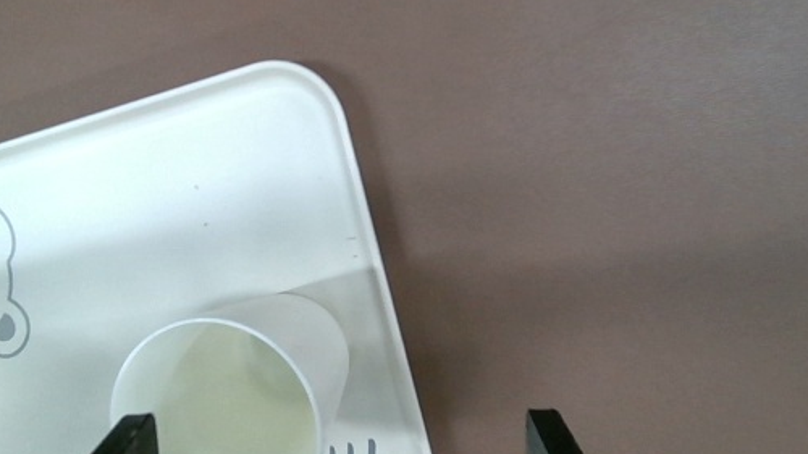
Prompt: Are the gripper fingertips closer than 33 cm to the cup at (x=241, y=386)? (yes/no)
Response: yes

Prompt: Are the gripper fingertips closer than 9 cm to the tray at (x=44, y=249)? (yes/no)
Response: no

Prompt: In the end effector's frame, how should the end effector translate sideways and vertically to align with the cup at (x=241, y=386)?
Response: left by 5.5 cm, down by 4.5 cm

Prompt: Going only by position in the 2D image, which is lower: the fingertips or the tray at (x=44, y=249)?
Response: the fingertips

